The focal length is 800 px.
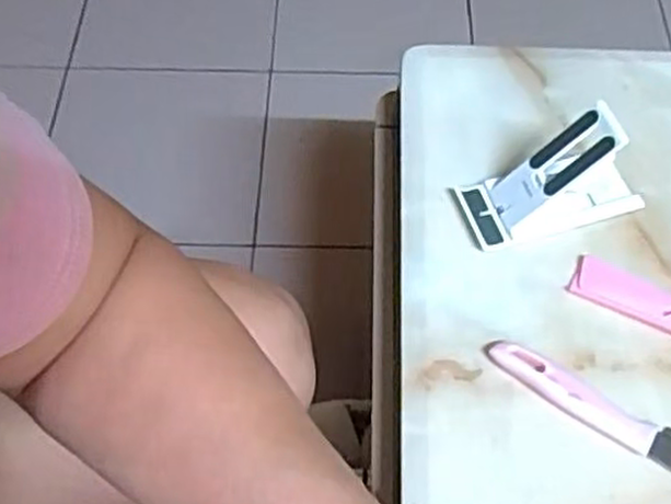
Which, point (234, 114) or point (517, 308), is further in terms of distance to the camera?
point (234, 114)

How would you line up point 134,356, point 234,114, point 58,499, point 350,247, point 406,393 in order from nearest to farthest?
point 134,356 → point 58,499 → point 406,393 → point 350,247 → point 234,114

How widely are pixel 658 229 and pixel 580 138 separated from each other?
0.091 meters

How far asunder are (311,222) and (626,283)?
22.99 inches

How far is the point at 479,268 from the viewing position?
522mm

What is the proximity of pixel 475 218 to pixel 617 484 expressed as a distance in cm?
19.1

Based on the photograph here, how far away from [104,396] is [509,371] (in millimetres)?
250

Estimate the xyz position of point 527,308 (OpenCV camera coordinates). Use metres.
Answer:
(0.121, 0.036, 0.508)

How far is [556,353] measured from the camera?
1.609 feet

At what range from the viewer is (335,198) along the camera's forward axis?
1031mm

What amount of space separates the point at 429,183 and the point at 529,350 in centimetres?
13.5

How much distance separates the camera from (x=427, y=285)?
512 millimetres

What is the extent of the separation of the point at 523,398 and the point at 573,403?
28mm

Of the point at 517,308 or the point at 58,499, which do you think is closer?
the point at 58,499

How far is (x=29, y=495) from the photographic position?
43.1 centimetres

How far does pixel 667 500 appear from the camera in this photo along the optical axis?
0.446 metres

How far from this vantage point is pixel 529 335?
49.7 centimetres

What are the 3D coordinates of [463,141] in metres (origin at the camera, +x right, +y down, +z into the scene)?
(0.091, -0.078, 0.571)

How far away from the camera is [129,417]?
32.8cm

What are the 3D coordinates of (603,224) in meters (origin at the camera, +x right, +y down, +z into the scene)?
(0.180, -0.019, 0.538)

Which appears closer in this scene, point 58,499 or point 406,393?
point 58,499

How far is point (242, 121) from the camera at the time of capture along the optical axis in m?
1.140

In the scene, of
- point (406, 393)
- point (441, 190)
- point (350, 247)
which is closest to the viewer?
point (406, 393)
